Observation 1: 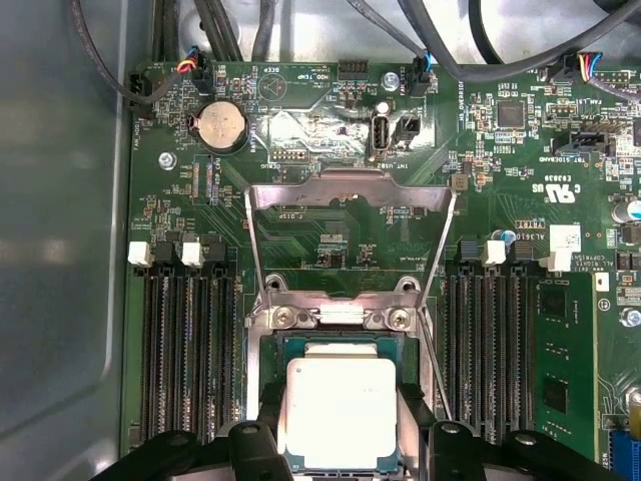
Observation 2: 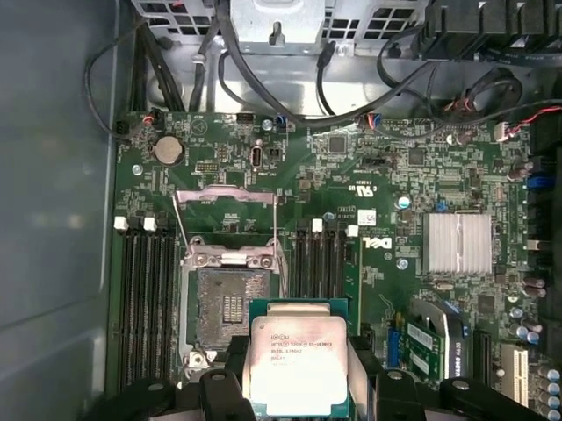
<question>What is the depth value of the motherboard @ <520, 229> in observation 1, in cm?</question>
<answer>About 16.6 cm.</answer>
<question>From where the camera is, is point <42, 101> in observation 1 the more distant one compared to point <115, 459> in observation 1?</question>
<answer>No.</answer>
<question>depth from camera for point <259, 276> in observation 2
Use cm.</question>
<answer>About 24.7 cm.</answer>
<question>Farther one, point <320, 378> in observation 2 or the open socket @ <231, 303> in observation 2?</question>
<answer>The open socket @ <231, 303> in observation 2.</answer>
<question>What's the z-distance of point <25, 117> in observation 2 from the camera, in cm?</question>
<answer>About 16.6 cm.</answer>
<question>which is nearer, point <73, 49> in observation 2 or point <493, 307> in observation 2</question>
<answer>Point <73, 49> in observation 2.</answer>
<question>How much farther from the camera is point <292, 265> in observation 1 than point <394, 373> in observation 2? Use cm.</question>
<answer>5.6 cm.</answer>
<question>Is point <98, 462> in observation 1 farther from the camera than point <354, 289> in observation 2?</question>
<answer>No.</answer>
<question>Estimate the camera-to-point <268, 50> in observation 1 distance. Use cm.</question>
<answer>About 18.7 cm.</answer>
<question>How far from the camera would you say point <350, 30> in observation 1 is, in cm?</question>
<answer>About 18.5 cm.</answer>
